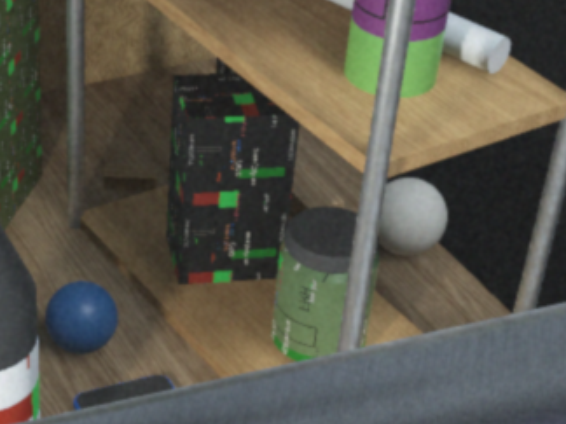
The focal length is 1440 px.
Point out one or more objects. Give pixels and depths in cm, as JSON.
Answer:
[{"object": "ball", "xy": [411, 217], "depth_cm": 121.8}, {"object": "box", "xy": [227, 180], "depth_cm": 113.1}]

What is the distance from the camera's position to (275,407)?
13.22 inches

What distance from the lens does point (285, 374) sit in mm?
348

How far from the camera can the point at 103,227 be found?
1.238 m

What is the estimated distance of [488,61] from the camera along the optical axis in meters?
0.953

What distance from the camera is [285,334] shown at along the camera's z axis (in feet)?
3.612
